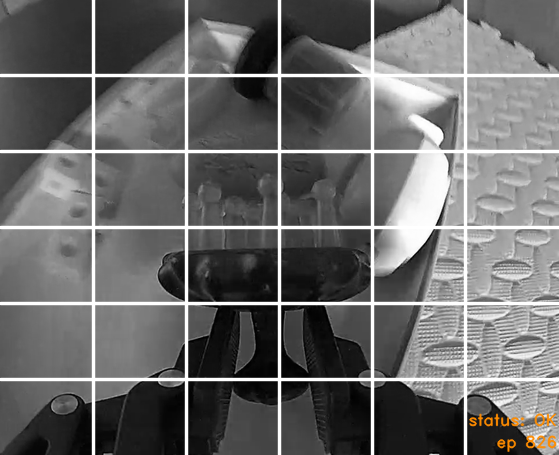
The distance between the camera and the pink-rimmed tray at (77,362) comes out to 5 inches.
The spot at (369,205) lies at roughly 5 inches from the camera.
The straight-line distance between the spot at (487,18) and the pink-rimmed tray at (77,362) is 19 inches.
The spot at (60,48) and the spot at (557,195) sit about 22 inches from each other.
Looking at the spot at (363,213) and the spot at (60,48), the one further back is the spot at (60,48).
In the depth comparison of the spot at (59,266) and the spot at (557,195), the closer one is the spot at (59,266).
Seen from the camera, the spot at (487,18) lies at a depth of 12 inches.
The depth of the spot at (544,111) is 9 inches.
